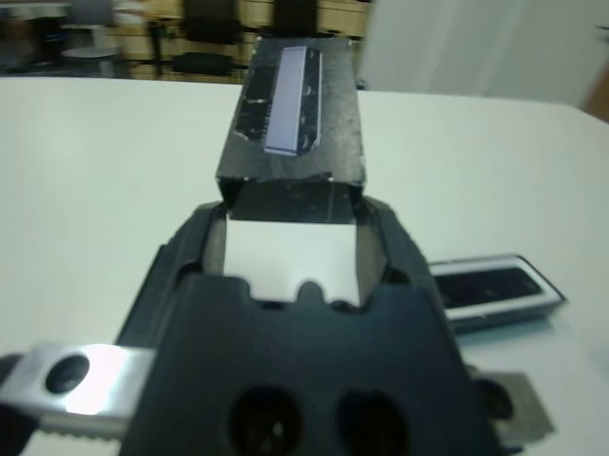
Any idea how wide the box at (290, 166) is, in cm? 5.4
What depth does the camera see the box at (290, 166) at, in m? 0.104
